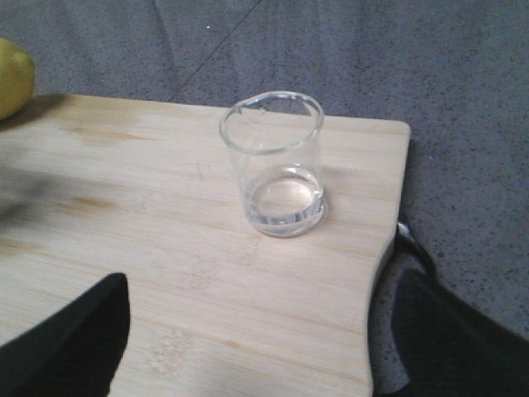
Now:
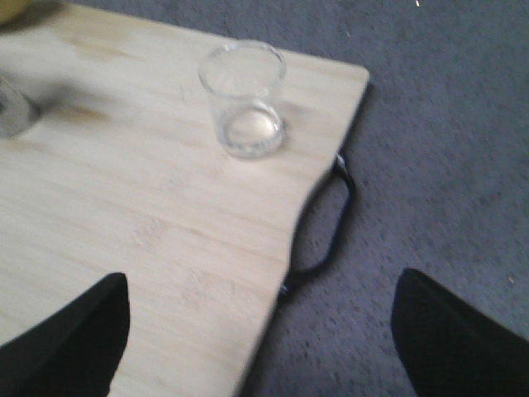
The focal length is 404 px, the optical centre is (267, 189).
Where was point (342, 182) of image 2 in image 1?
[410, 257]
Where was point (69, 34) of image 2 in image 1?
[72, 123]
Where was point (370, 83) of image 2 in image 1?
[411, 140]
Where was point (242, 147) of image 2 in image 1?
[278, 222]
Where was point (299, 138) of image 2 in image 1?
[346, 206]
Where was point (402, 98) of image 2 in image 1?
[452, 151]
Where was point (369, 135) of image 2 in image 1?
[425, 196]
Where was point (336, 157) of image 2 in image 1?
[397, 225]
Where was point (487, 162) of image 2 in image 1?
out of view
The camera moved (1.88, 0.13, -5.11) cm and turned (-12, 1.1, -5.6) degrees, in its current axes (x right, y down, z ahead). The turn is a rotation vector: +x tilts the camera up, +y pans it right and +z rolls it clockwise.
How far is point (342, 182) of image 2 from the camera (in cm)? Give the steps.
In image 1: (410, 257)
Lens distortion: small
Without the rotation = (410, 257) rotated by (12, -1.1, 5.6) degrees = (396, 185)
Shift in x = 396 - 342 = 54 px
Pixels from centre = 396 - 267 = 129 px
Depth = (focal length · move right - pixels from centre · move ahead) / shift = (404 · 1.88 - 129 · (-5.11)) / 54 = (759.52 - (-659.19)) / 54 = 1418.71 / 54 = 26.3 cm
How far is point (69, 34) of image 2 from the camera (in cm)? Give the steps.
In image 1: (72, 123)
Lens distortion: small
Without the rotation = (72, 123) rotated by (12, -1.1, 5.6) degrees = (62, 9)
Shift in y = 9 - 34 = -25 px
Pixels from centre = 9 - 189 = -180 px
Depth = (focal length · move down - pixels from centre · move ahead) / shift = (404 · 0.13 - (-180) · (-5.11)) / (-25) = (52.52 - 919.8) / (-25) = -867.28 / (-25) = 34.7 cm
